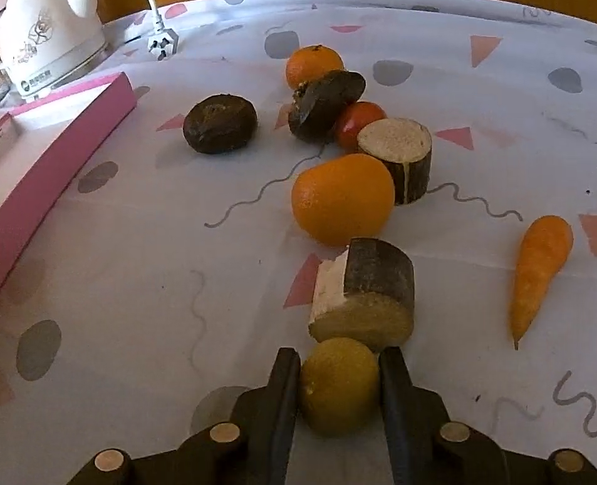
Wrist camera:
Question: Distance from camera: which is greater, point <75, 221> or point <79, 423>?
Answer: point <75, 221>

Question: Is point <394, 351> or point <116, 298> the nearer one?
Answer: point <394, 351>

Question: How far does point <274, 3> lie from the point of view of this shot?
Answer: 0.384 meters

